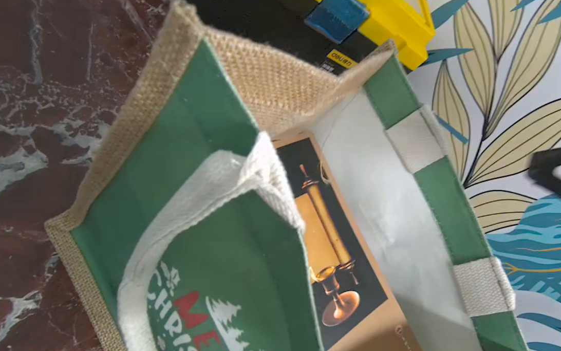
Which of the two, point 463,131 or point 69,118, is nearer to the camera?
point 69,118

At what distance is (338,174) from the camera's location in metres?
0.304

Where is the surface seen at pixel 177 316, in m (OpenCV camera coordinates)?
(-0.059, 0.077, 0.197)

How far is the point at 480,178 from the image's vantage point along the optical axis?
1.892ft

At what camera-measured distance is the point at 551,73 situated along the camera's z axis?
1.601 feet

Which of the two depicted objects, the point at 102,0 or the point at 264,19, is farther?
the point at 264,19

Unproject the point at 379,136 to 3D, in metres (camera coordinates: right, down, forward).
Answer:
(0.078, -0.027, 0.270)

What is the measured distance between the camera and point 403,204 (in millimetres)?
281

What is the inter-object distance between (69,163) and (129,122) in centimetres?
18.2

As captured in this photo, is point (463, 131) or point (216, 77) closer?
point (216, 77)

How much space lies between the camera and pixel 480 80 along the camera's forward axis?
55.5 cm

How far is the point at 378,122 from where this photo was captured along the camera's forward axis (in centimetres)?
26.6

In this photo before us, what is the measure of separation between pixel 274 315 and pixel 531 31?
565mm

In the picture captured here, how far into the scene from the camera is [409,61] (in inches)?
21.07

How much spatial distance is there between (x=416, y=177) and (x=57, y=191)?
0.972ft

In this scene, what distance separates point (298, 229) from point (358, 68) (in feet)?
0.463

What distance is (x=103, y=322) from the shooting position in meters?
0.280

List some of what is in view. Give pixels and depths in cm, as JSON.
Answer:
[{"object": "green side panel", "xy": [162, 180], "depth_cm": 18.4}]
